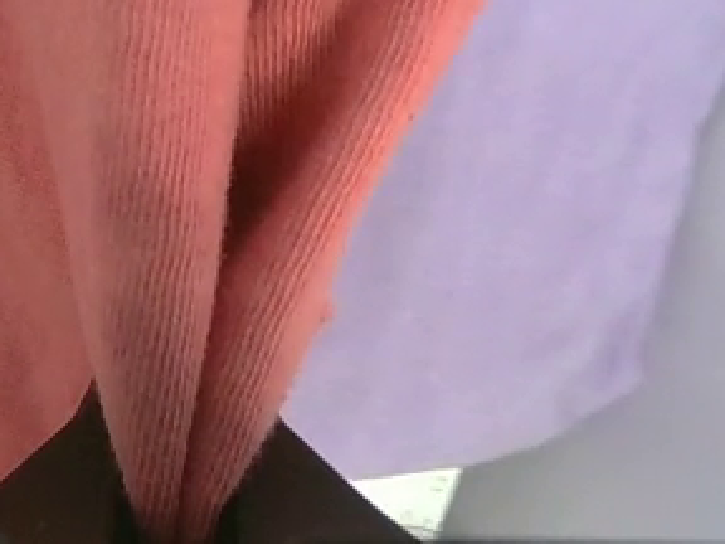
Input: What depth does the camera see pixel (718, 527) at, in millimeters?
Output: about 367 millimeters
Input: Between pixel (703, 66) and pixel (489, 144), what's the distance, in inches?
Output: about 4.1 inches
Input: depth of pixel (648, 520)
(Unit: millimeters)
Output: about 384 millimeters
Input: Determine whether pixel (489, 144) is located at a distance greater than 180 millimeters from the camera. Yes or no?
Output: yes
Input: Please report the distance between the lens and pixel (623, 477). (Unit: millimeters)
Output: about 393 millimeters
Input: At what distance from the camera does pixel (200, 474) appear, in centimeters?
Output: about 9.0 centimeters
